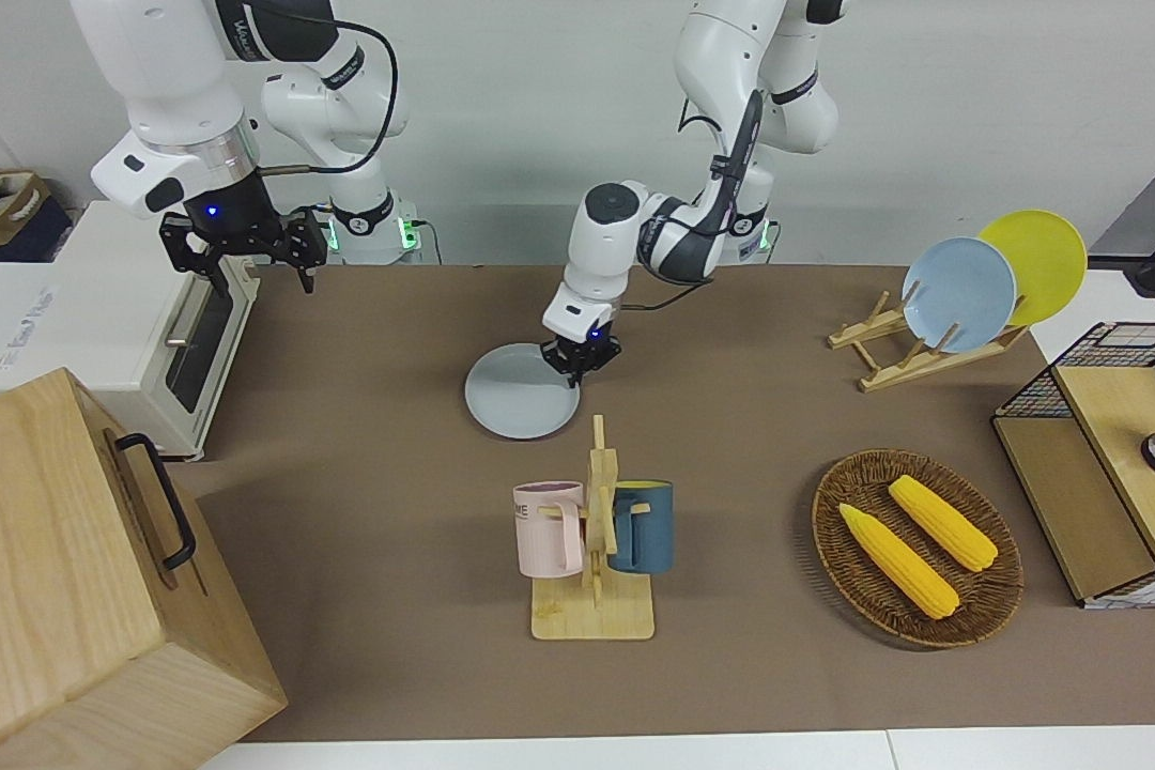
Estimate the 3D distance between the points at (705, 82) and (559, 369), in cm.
45.0
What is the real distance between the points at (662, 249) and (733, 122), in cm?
17.7
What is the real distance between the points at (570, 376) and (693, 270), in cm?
28.8
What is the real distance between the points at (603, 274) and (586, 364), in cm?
21.1
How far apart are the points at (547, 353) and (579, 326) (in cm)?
13.1
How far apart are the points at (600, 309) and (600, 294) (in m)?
0.02
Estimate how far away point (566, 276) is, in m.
0.90
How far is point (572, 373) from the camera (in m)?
1.05
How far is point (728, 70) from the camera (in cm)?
80.6
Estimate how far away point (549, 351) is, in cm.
100.2
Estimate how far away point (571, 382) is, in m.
1.07
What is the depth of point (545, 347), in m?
1.00
